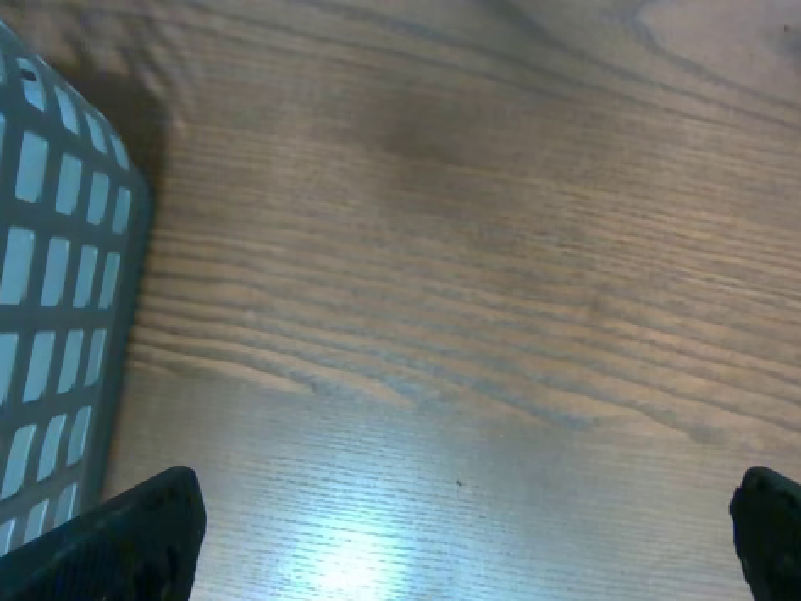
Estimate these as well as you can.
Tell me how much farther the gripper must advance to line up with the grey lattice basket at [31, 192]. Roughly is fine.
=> 0.12 m
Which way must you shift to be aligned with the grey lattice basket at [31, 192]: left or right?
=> left
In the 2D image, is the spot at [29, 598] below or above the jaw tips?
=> below
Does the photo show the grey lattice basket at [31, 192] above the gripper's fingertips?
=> yes
